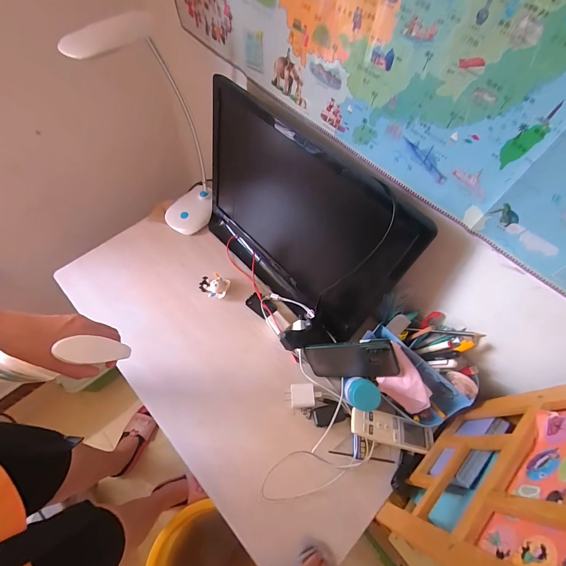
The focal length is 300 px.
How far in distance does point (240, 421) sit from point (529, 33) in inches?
24.41

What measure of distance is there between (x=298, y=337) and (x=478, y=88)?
1.607 feet

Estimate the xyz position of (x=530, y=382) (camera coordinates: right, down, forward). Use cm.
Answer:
(38.5, 15.4, 47.2)

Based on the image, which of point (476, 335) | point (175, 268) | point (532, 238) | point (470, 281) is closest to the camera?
point (532, 238)

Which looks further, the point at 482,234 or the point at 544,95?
the point at 482,234

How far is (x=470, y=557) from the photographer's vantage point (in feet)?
0.942

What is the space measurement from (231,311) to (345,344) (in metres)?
0.262

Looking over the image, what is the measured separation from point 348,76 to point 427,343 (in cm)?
44.9

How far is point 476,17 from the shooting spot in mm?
265

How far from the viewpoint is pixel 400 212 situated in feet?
1.280

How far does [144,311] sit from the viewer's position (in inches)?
25.93

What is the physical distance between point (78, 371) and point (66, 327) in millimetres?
58

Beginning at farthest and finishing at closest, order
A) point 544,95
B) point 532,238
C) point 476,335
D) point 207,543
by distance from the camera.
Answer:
point 207,543 → point 476,335 → point 532,238 → point 544,95

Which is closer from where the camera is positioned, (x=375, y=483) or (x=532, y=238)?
(x=532, y=238)

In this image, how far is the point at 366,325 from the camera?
22.40 inches

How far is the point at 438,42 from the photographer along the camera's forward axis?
0.956 feet

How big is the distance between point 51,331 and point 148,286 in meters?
0.320

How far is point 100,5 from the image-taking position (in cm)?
51.6

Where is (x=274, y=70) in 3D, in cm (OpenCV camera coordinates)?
(-1.2, -30.6, 43.8)

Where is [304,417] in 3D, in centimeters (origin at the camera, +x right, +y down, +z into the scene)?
(4.0, 25.2, 56.8)

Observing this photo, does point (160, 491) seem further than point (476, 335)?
Yes

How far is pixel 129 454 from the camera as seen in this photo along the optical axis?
1.034 m

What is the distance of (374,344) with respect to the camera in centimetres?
50.6
